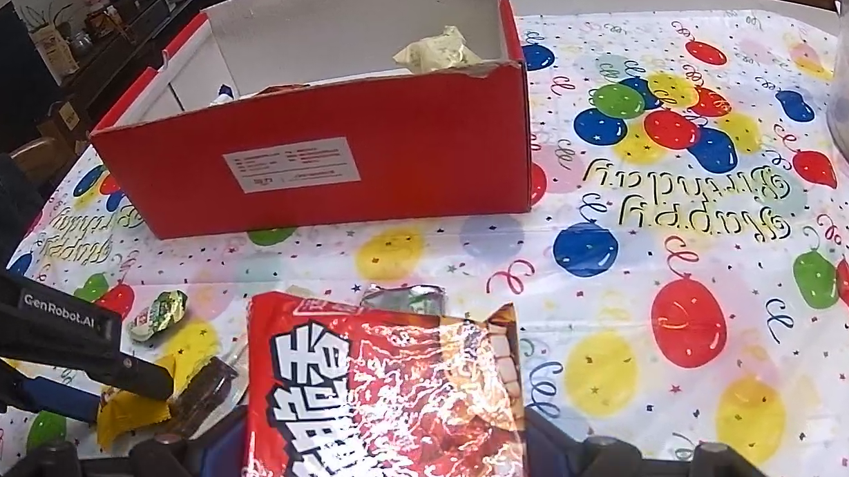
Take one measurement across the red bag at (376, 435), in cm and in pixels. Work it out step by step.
Physical span ≈ 7.0 cm
Opposite edges: (248, 428), (524, 444)
Span in pixels = √((524 - 248)² + (444 - 428)²) = 276 px
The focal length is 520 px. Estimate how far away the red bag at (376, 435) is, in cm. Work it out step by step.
Depth = focal length × physical span / span in pixels = 520 × 7.0 / 276 = 13.2 cm
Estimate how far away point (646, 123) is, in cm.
34.1
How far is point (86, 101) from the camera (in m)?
2.22
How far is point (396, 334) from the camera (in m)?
0.14
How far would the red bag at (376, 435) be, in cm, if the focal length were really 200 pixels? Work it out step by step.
Depth = focal length × physical span / span in pixels = 200 × 7.0 / 276 = 5.1 cm
